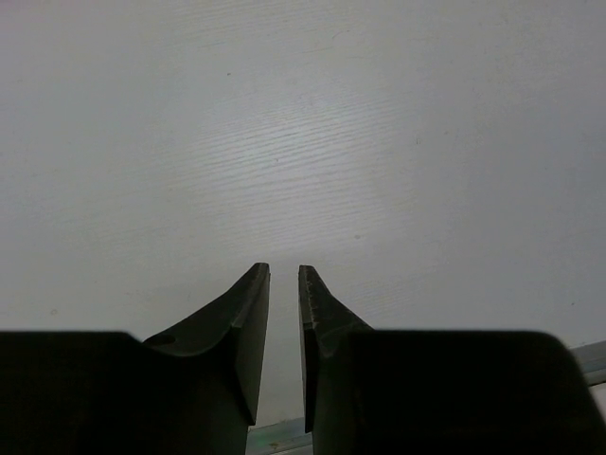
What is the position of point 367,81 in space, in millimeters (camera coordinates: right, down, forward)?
(62, -129, 318)

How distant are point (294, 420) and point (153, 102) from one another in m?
0.29

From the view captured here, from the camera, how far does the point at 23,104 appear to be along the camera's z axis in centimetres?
30.9

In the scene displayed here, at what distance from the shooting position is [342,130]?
31.5 cm

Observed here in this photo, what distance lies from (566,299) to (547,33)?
0.23 m

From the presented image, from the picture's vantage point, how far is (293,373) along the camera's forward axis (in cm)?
30.1

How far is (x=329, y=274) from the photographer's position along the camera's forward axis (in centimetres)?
30.7

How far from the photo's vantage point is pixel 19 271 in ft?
0.99

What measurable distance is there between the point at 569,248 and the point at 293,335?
0.809ft

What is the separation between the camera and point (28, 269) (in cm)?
30.1

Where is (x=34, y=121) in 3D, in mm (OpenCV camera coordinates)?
(-219, -91, 308)

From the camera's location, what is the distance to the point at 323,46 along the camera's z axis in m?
0.32

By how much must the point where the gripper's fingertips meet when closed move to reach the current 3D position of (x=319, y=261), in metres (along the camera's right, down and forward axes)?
(0.025, 0.008, 0.158)

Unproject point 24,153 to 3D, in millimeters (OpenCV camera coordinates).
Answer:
(-226, -65, 306)

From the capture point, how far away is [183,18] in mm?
317

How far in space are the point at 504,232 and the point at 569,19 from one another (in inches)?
7.90

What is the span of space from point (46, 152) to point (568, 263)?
1.477ft

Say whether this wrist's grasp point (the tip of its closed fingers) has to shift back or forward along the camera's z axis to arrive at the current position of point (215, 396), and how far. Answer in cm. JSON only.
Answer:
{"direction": "back", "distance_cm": 8.9}

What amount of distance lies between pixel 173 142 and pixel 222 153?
0.136 feet

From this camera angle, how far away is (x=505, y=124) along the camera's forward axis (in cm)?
31.9

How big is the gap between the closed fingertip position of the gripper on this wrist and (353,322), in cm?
6.5

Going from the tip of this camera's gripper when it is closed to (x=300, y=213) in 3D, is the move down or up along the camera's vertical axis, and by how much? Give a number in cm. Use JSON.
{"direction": "up", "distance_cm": 3.1}
